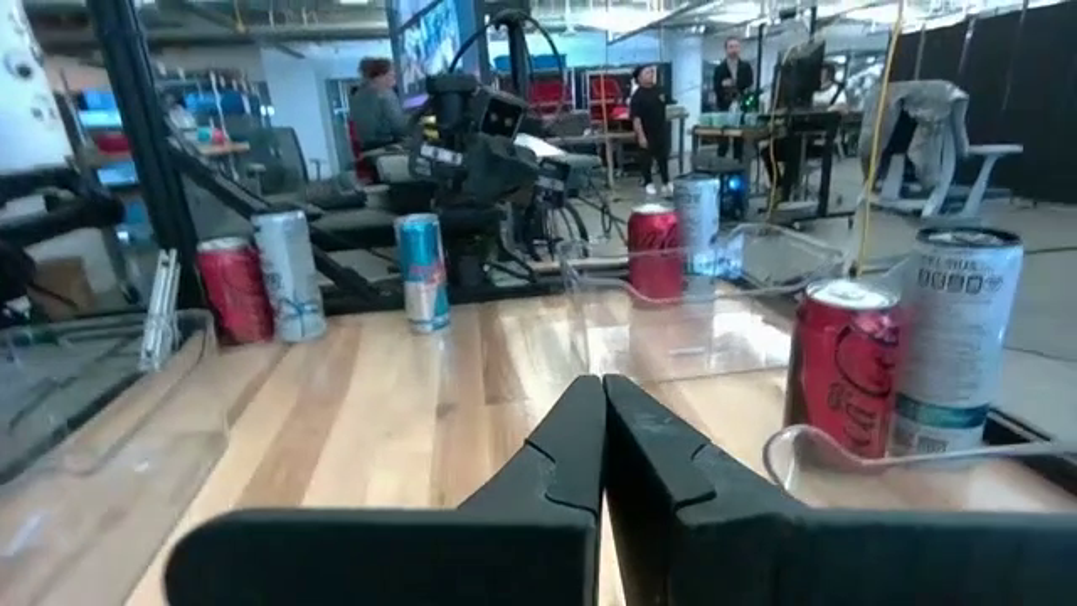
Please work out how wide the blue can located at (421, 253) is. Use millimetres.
46 millimetres
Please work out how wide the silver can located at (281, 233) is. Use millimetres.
54 millimetres
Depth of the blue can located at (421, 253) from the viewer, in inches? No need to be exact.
25 inches
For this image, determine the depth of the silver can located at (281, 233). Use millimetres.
606 millimetres
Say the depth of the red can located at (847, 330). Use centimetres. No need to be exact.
33 centimetres
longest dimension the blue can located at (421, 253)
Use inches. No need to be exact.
5 inches
